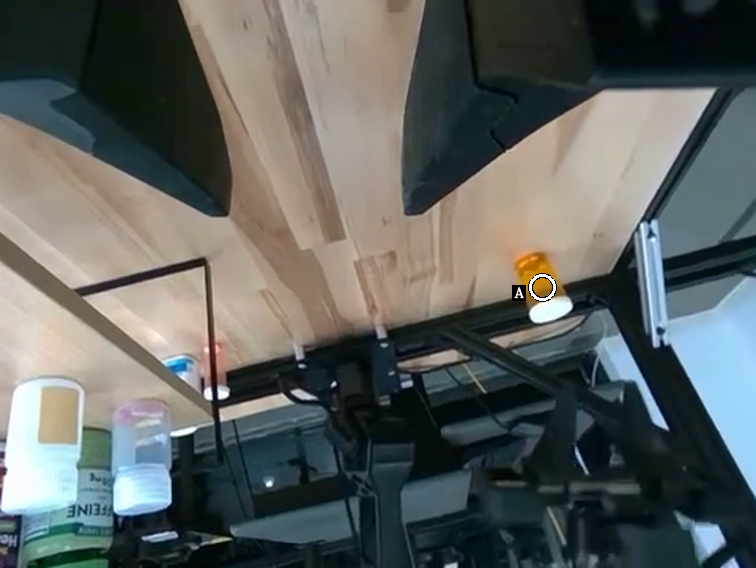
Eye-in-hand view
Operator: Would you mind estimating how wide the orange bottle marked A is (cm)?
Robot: 4.4
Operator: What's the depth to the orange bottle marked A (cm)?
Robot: 56.0
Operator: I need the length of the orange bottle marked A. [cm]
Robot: 7.7
